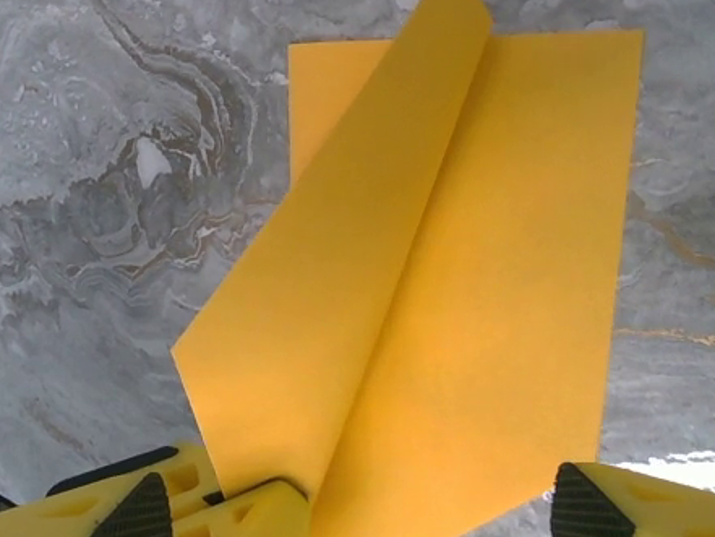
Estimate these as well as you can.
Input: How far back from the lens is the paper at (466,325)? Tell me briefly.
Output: The camera is separated from the paper at (466,325) by 15.7 cm.
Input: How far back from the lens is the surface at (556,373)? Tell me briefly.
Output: The camera is separated from the surface at (556,373) by 14.6 cm.
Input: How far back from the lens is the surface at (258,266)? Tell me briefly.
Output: The camera is separated from the surface at (258,266) by 13.8 cm.
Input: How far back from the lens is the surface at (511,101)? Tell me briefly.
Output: The camera is separated from the surface at (511,101) by 13.7 cm.
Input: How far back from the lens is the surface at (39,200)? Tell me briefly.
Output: The camera is separated from the surface at (39,200) by 30.2 cm.
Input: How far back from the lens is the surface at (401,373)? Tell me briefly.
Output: The camera is separated from the surface at (401,373) by 17.2 cm.
